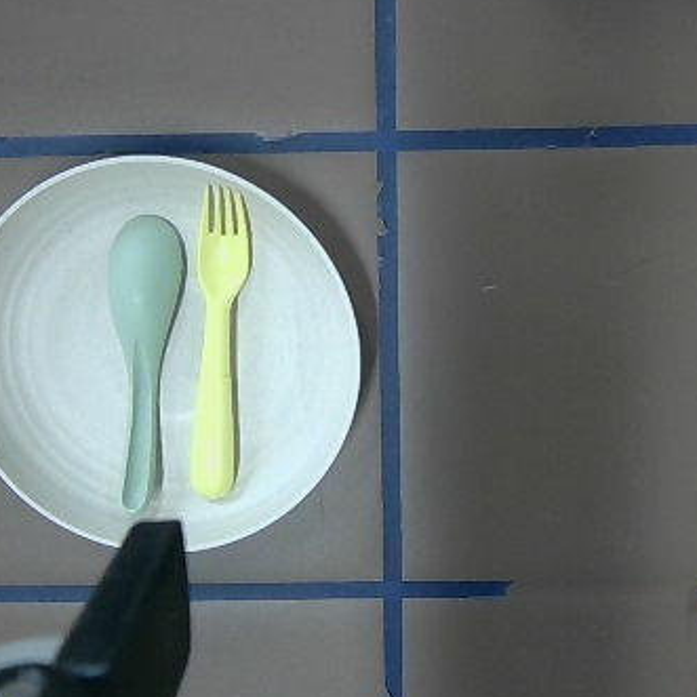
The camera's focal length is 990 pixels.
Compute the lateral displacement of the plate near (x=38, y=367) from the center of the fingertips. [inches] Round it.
Left by 8in.
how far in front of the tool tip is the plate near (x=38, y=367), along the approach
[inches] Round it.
13in.
